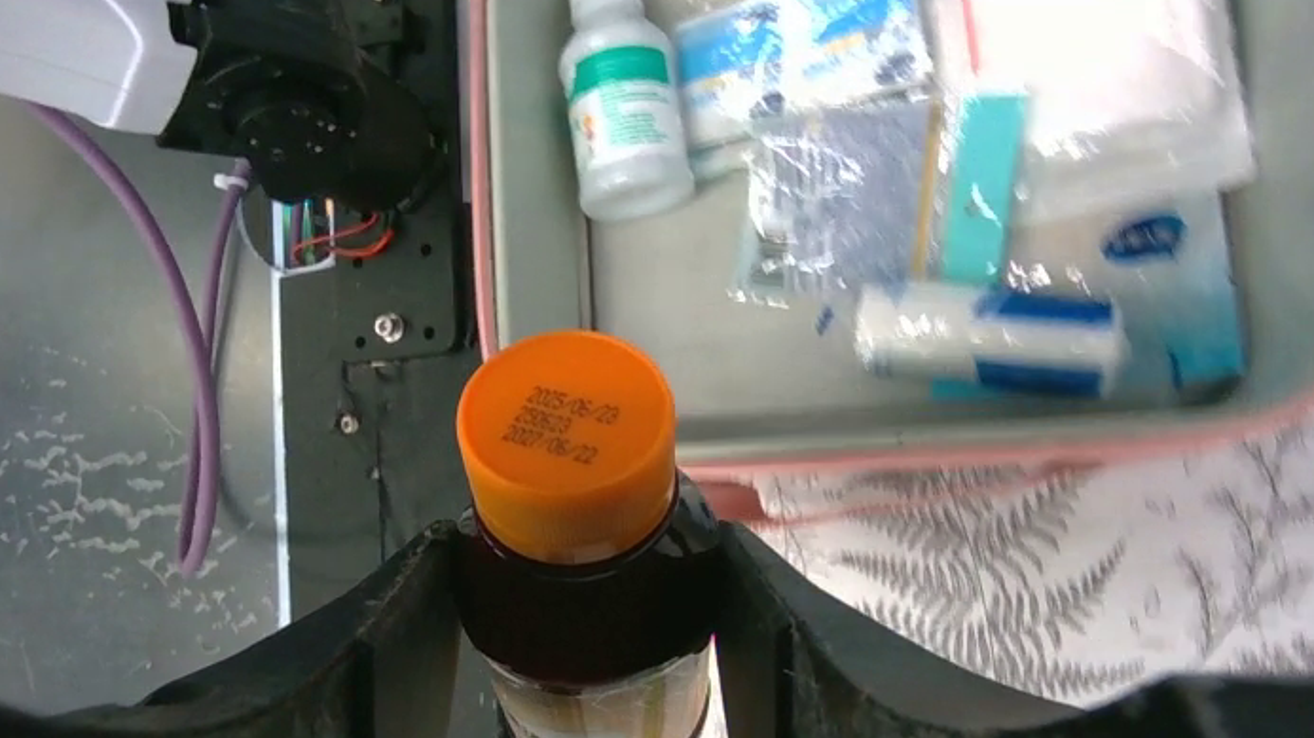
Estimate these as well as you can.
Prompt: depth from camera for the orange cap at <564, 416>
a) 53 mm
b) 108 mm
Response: b) 108 mm

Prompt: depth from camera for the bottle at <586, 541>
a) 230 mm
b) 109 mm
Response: b) 109 mm

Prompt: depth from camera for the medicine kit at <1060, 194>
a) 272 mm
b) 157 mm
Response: a) 272 mm

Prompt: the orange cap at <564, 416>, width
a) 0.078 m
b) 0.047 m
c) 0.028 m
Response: c) 0.028 m

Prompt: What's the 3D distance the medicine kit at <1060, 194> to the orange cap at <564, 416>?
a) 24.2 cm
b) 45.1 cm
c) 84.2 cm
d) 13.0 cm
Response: a) 24.2 cm

